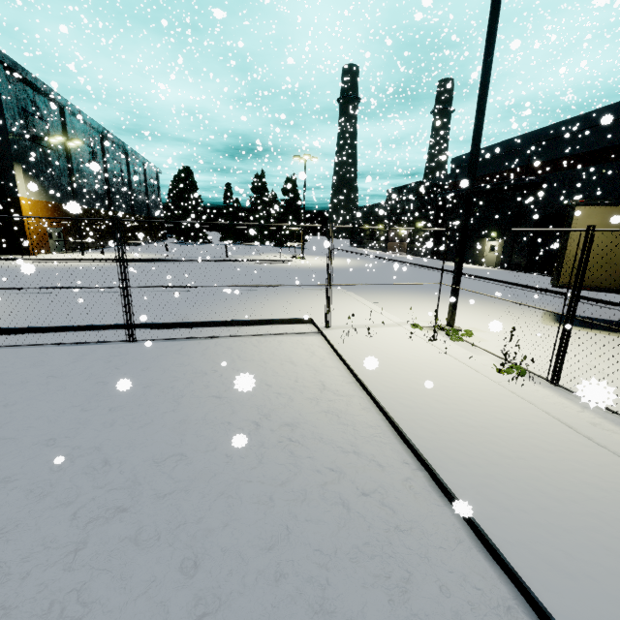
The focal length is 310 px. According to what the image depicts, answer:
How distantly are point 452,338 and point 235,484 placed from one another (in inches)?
279

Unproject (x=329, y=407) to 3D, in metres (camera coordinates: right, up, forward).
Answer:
(0.33, -1.63, 5.20)

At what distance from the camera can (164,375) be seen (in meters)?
6.20

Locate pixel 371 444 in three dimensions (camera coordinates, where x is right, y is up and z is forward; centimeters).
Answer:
(86, -187, 431)

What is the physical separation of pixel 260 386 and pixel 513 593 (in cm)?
431

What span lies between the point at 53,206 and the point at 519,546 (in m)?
42.5

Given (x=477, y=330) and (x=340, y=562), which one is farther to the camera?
(x=477, y=330)

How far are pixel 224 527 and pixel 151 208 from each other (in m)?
76.0

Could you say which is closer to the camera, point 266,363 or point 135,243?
point 266,363

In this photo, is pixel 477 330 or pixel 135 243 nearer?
pixel 477 330

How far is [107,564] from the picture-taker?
8.84ft

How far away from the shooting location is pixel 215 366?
6633 mm

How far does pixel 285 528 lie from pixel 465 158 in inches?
1483

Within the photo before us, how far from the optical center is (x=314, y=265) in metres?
28.0

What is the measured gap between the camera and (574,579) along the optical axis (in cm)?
253

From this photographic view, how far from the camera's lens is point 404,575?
2666 mm

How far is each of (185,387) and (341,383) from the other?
293 centimetres

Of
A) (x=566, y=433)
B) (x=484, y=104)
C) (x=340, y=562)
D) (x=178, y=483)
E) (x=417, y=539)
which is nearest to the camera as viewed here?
(x=340, y=562)

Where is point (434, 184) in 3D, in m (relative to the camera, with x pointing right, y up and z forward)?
(18.40, 18.54, 45.81)

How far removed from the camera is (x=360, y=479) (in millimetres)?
3695

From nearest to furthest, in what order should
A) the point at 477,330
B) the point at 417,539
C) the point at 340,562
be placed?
the point at 340,562 < the point at 417,539 < the point at 477,330

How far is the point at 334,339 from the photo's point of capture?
26.5ft

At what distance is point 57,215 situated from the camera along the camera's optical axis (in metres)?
32.5
